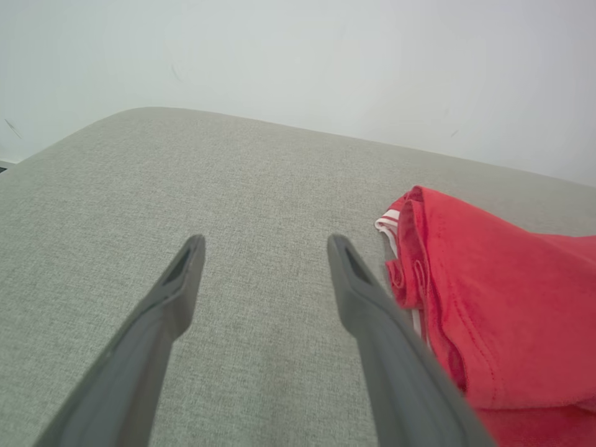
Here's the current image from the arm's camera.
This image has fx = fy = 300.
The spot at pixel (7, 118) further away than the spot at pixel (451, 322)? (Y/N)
Y
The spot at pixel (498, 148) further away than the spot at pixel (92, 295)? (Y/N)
Y
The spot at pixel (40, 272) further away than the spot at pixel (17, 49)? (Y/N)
N
